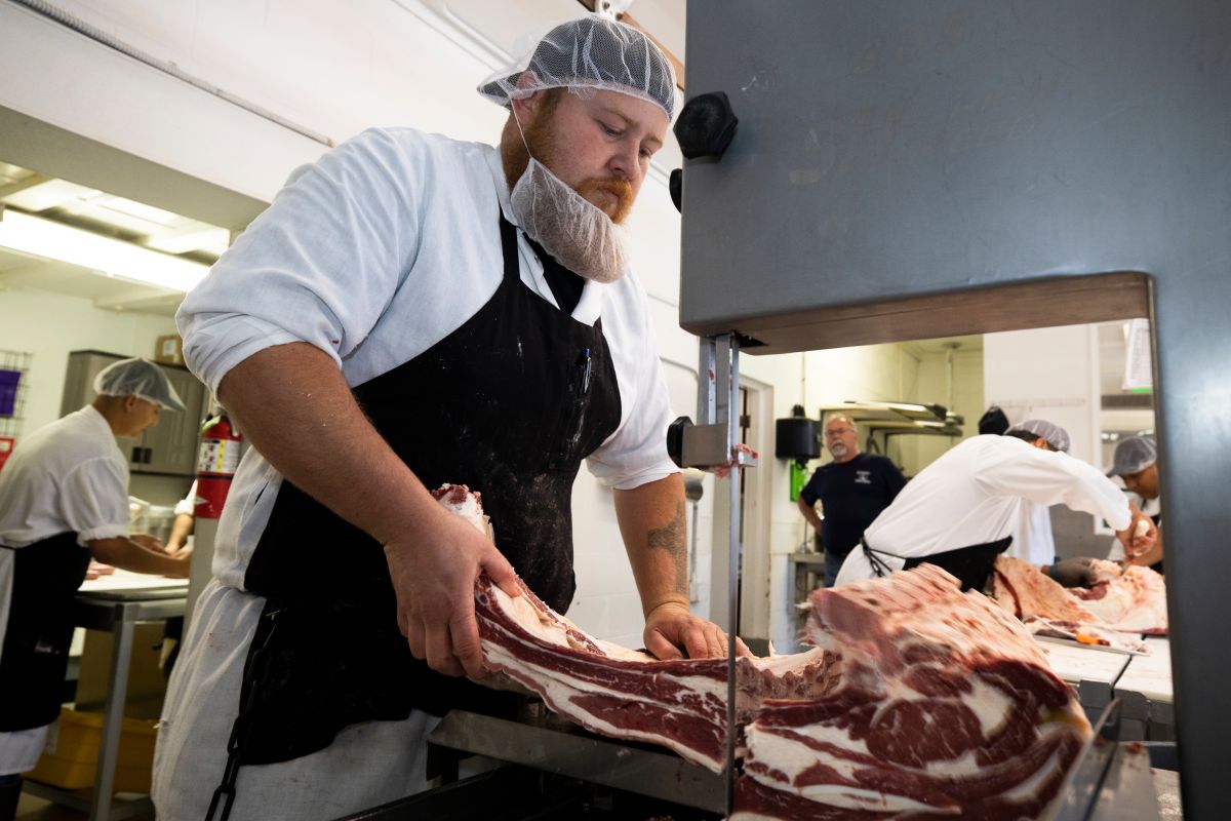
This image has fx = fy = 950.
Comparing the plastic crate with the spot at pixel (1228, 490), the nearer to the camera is the spot at pixel (1228, 490).
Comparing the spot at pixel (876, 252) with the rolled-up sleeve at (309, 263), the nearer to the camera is the spot at pixel (876, 252).
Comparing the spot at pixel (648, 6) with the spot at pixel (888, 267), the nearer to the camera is the spot at pixel (888, 267).
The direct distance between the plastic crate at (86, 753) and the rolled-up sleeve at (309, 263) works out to 2.949 meters.
